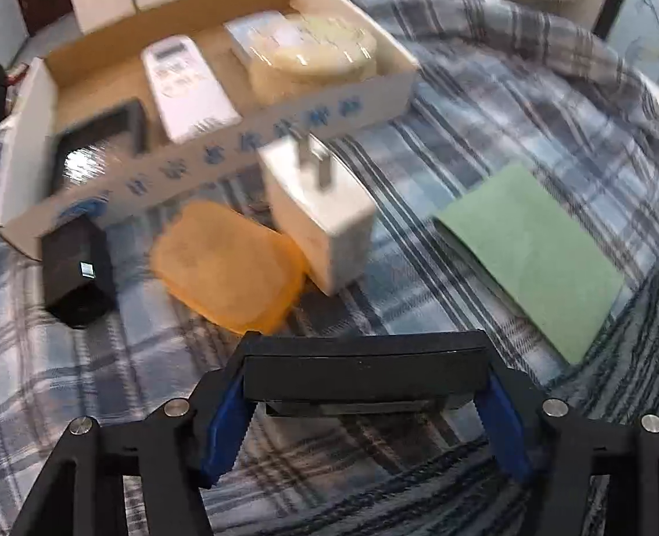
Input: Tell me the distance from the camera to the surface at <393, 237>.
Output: 16.2 cm
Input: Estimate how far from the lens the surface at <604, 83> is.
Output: 21.2 cm
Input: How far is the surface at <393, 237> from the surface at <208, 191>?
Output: 9.6 cm
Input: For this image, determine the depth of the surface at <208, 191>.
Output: 17.4 cm
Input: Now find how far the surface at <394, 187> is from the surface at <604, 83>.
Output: 23.9 cm
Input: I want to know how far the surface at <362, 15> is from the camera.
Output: 19.0 cm
